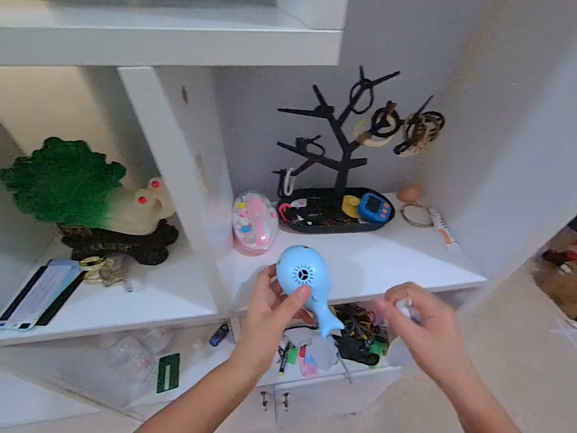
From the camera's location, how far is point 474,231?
1.410 ft

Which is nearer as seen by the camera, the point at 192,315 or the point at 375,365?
the point at 192,315

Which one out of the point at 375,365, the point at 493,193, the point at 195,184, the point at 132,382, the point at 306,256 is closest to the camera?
the point at 195,184

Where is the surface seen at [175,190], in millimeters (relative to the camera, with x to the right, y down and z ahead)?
(-96, -22, 209)

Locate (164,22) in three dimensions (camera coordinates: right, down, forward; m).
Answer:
(-0.118, -0.185, 0.234)

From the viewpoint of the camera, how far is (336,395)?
1250 mm

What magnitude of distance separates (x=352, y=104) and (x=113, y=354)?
2.310 feet

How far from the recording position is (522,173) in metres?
0.359

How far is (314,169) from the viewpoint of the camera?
0.509m

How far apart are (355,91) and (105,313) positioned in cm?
46.8

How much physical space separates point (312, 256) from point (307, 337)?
18.70 inches

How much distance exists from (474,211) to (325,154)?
11.02 inches

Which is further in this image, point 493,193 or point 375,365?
point 375,365

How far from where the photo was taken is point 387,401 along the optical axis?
1.204 metres

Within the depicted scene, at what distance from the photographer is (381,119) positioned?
1.231 feet

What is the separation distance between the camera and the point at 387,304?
11.39 inches

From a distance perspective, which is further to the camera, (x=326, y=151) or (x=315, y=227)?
(x=315, y=227)

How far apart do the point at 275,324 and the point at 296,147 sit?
10.37 inches

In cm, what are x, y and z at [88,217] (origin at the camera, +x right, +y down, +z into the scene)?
(-29.6, 0.2, 36.5)

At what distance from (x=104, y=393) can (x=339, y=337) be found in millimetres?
581

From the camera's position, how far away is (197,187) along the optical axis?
235mm

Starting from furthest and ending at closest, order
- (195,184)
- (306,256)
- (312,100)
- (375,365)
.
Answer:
(375,365) > (312,100) > (306,256) > (195,184)

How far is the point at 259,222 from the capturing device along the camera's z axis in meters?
0.437
